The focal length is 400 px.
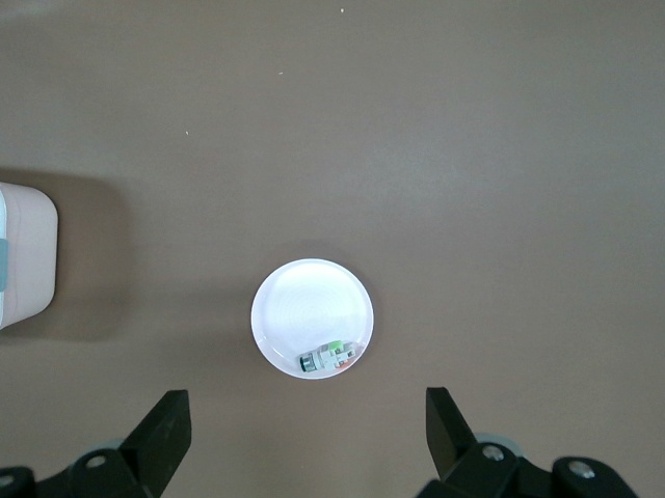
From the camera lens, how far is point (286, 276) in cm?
61.5

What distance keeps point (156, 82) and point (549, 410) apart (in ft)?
2.592

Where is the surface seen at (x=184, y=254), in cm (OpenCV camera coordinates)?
(-23.1, 0.6, 61.7)

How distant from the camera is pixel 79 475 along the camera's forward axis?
98mm

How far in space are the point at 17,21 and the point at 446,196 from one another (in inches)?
27.22

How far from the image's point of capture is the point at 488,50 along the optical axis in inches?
23.31

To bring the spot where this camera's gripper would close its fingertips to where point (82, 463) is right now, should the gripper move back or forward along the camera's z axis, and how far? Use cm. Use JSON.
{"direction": "back", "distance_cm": 6.1}

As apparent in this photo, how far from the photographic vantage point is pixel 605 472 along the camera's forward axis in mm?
93

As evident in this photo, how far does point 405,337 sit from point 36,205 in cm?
56.7

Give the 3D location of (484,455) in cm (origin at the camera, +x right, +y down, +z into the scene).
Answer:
(3.9, 5.3, 10.3)

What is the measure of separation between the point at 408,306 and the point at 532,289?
0.631 ft

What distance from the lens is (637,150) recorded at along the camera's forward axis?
600 millimetres

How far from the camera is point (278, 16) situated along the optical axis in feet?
1.941

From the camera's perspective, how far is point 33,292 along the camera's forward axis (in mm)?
559

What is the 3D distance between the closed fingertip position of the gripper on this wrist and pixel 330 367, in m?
0.452

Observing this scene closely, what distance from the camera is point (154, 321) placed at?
2.048ft

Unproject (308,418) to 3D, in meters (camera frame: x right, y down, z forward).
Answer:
(-0.042, 0.266, 0.633)

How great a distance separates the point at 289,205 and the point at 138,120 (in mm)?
262

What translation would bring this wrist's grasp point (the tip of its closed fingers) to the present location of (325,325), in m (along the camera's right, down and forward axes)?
(-0.003, 0.055, 0.457)

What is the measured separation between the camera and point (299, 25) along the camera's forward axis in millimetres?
592

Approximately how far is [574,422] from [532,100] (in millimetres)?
506

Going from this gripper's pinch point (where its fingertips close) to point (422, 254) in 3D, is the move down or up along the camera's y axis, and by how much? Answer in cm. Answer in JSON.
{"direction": "up", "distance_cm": 5.4}
